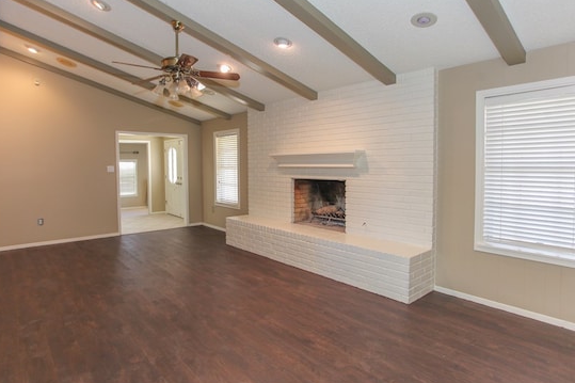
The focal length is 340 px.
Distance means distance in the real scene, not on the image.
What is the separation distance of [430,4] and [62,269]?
196 inches

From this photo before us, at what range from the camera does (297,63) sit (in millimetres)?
3895

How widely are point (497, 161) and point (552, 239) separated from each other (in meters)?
0.79

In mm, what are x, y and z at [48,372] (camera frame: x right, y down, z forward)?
(-1586, 1201, 2209)

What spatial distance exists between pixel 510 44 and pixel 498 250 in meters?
1.82

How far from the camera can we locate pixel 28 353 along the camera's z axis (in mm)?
2415

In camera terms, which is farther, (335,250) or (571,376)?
(335,250)

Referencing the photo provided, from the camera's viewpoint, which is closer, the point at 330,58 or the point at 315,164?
the point at 330,58

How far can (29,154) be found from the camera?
5.34 metres

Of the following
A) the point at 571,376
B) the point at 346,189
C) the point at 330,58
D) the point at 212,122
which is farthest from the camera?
the point at 212,122

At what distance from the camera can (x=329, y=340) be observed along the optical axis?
2695mm

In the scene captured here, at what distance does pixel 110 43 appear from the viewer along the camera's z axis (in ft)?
12.5

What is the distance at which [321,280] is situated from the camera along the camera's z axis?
160 inches

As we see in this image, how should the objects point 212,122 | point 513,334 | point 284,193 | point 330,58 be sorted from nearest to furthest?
point 513,334 < point 330,58 < point 284,193 < point 212,122

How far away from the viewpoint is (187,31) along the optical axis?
324cm

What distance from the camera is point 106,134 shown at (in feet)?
19.9

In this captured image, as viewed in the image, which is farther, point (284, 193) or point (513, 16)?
point (284, 193)

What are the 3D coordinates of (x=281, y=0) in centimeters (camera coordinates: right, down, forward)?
(-5, -146, 256)

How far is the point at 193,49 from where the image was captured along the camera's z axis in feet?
12.6

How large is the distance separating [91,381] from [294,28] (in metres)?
3.19

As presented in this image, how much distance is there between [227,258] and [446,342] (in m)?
3.02

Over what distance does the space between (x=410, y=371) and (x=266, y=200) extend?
3701 mm

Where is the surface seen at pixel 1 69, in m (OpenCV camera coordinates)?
(-4.45, -1.89, 4.99)
